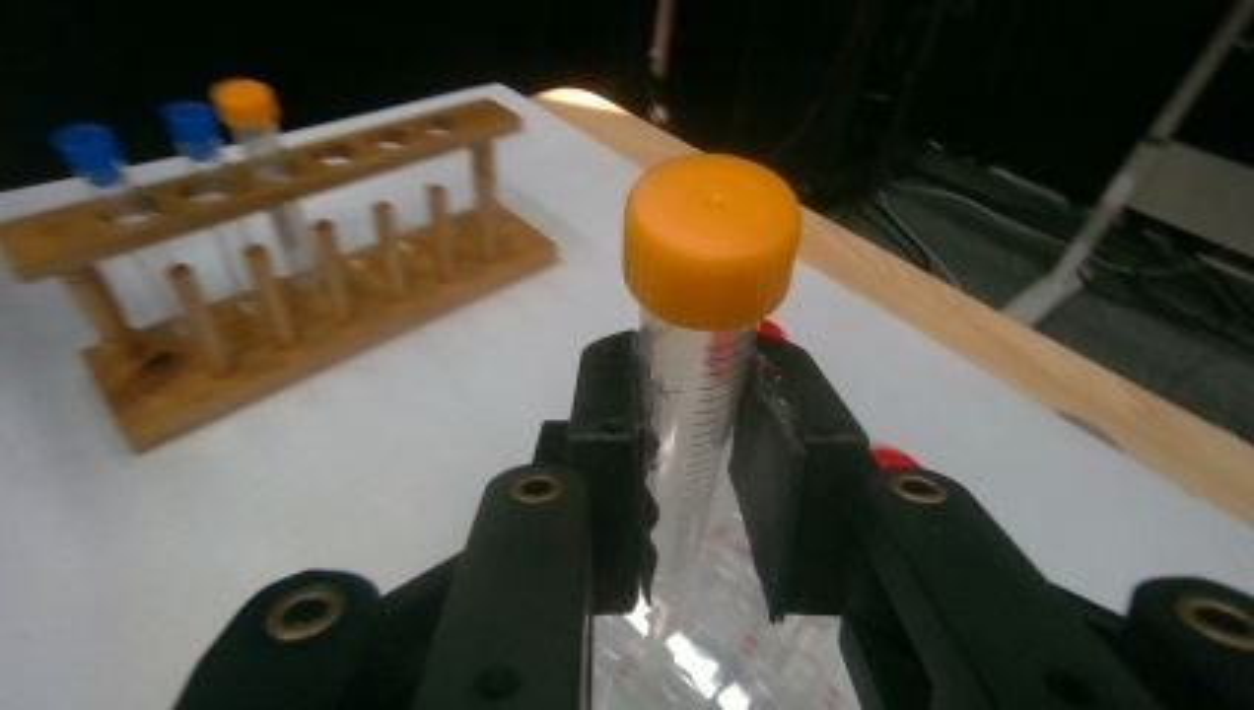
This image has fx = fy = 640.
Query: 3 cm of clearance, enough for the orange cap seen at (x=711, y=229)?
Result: yep
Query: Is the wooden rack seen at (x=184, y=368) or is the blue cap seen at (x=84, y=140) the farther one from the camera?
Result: The more distant is the wooden rack.
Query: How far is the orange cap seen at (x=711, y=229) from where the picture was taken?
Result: Around 6.0 cm.
